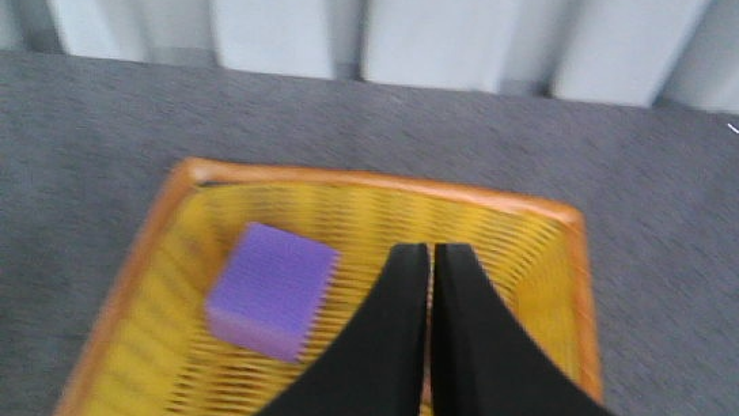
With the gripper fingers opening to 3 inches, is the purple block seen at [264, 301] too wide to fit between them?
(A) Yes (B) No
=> (B)
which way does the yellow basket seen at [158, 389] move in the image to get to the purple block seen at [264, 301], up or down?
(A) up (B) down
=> (A)
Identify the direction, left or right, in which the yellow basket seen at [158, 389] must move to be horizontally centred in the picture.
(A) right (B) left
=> (A)
